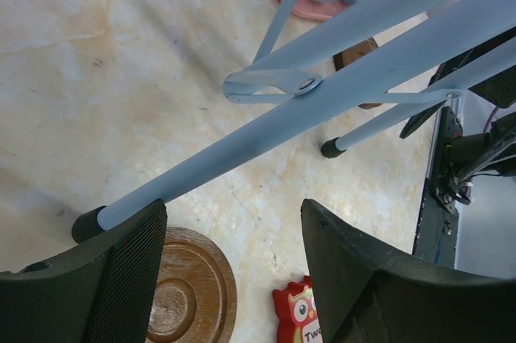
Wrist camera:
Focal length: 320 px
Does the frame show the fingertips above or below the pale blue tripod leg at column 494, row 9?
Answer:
below
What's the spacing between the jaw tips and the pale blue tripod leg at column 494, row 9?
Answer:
approx. 0.114 metres
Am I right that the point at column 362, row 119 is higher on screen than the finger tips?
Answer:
yes
